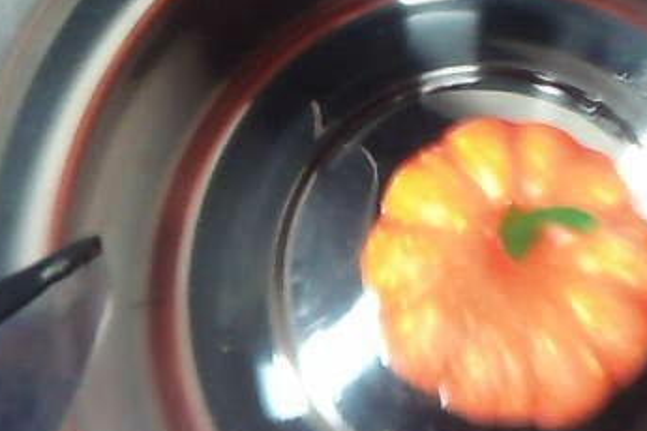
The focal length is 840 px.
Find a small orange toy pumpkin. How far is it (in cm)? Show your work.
Position in the image: (522, 274)
Endpoints: (460, 414), (576, 142)
Apparent span = sqrt((576 - 460)^2 + (414 - 142)^2) = 296 px
Actual span: about 7.0 cm
Depth = focal length * actual span / apparent span = 840 * 7.0 / 296 = 19.9 cm
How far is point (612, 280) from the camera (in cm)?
19.6
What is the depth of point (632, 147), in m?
0.267
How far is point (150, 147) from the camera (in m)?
0.208
